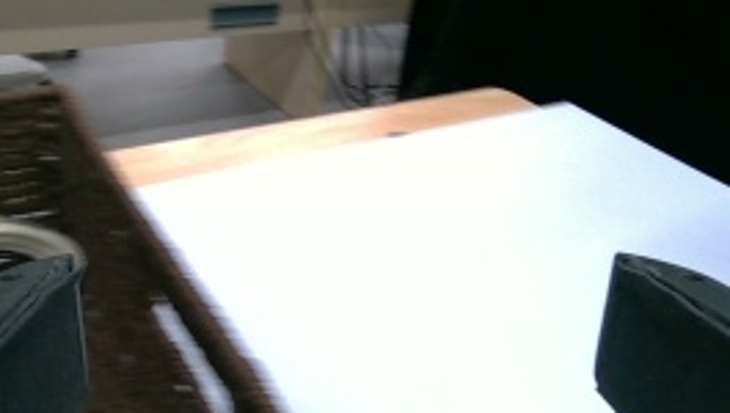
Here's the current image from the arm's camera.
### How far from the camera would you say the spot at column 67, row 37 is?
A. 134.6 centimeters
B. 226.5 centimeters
A.

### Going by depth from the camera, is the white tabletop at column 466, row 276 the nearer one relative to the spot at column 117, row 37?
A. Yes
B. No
A.

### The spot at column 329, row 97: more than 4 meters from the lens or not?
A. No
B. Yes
A.

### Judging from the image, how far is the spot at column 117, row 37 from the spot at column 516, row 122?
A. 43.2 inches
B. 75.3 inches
A.

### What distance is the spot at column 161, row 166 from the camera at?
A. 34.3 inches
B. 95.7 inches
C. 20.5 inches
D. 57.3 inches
C.

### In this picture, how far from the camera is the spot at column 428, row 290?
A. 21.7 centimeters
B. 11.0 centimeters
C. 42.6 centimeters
C.

